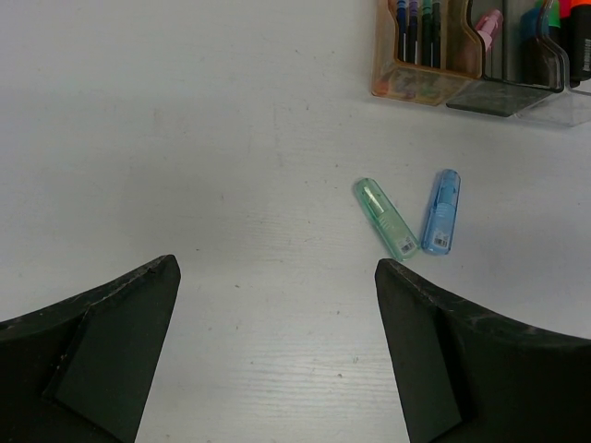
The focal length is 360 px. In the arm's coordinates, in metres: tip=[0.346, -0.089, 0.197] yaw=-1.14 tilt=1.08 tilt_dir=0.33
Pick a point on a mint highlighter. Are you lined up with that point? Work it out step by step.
Mint highlighter: pixel (387, 219)
Going straight down, the gripper lands at: (248, 279)
Error right in the picture ≈ 0.125 m
Error up in the picture ≈ 0.056 m
Picture right, in the arm's axes = (cos(yaw), sin(yaw)) = (cos(-1.14), sin(-1.14)) = (0.418, -0.909)
Picture up, in the arm's axes = (-sin(yaw), cos(yaw)) = (0.909, 0.418)
Move = error right × picture right + error up × picture up = 0.125 × (0.418, -0.909) + 0.056 × (0.909, 0.418) = (0.103, -0.090) m
Goal = tip + move = (0.346, -0.089) + (0.103, -0.090) = (0.449, -0.179) m
Length of the move = √(0.103² + (-0.090)²) = 0.137 m
Lined up (within 0.02 m)? 0.137 ≥ 0.02, so no
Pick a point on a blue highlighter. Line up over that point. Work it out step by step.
Blue highlighter: pixel (442, 210)
Going straight down, the gripper lands at: (248, 279)
Error right in the picture ≈ 0.181 m
Error up in the picture ≈ 0.065 m
Picture right, in the arm's axes = (cos(yaw), sin(yaw)) = (cos(-1.14), sin(-1.14)) = (0.418, -0.909)
Picture up, in the arm's axes = (-sin(yaw), cos(yaw)) = (0.909, 0.418)
Move = error right × picture right + error up × picture up = 0.181 × (0.418, -0.909) + 0.065 × (0.909, 0.418) = (0.135, -0.137) m
Goal = tip + move = (0.346, -0.089) + (0.135, -0.137) = (0.481, -0.226) m
Length of the move = √(0.135² + (-0.137)²) = 0.192 m
Lined up already (within 0.02 m)? 0.192 ≥ 0.02, so no
